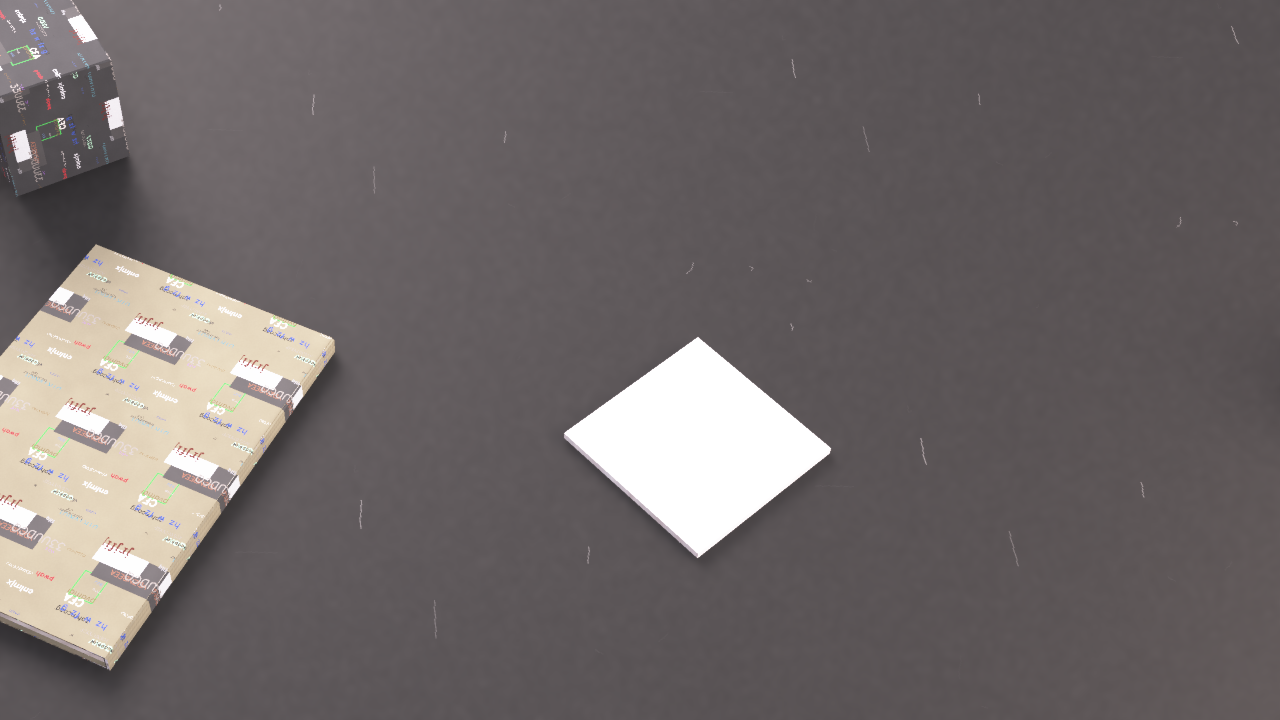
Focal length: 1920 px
The distance between the camera and the book at <130, 441> comes out to 938 mm.
From the camera's viewpoint, the closer of point <43, 593> and point <95, 3> is point <43, 593>.
Seen from the camera, the tile at <697, 446> lies at a depth of 969 mm.
In this image, the depth of point <925, 342> is roughly 1028 mm.
The distance between the camera and point <709, 525> comes out to 939 mm.
Measured point to point, the tile at <697, 446> and the book at <130, 441> are 280 mm apart.
